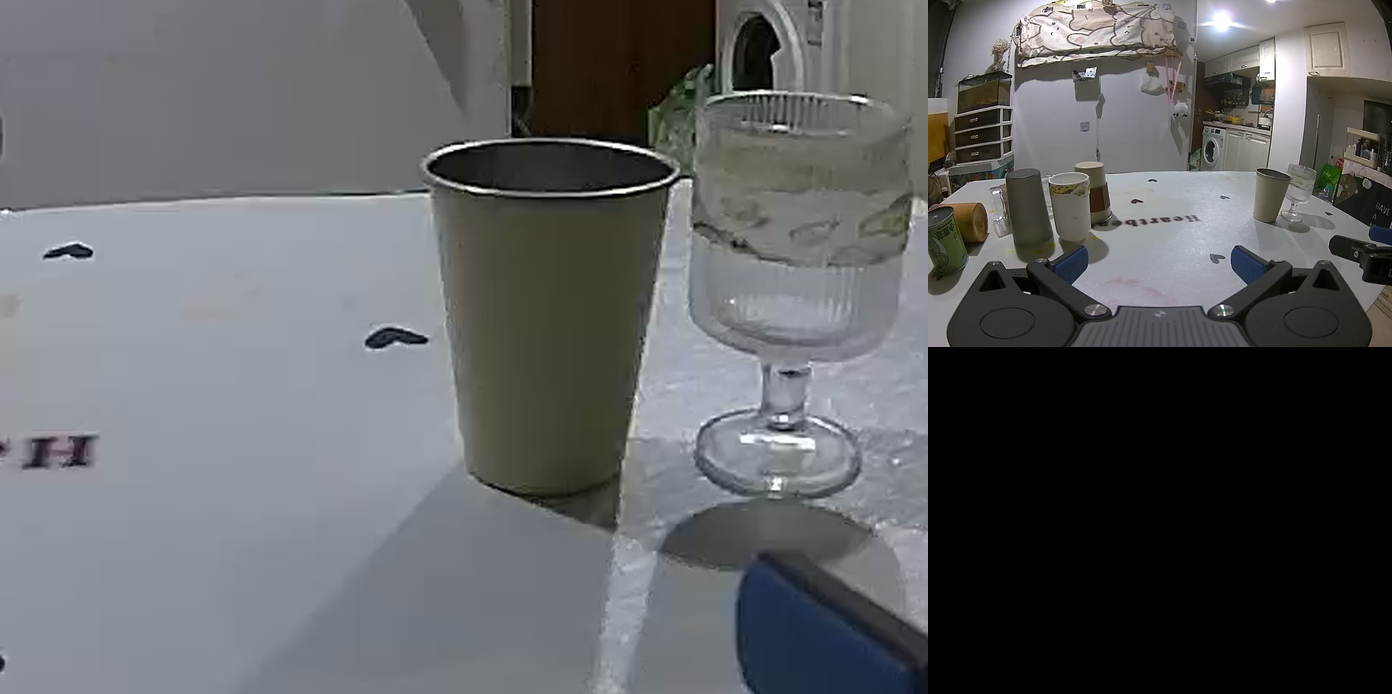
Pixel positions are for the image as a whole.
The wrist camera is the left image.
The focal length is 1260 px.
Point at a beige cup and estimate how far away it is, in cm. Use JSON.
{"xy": [545, 312], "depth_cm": 38.2}
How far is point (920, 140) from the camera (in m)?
2.385
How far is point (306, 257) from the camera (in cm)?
66.8
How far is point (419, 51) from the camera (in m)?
1.386
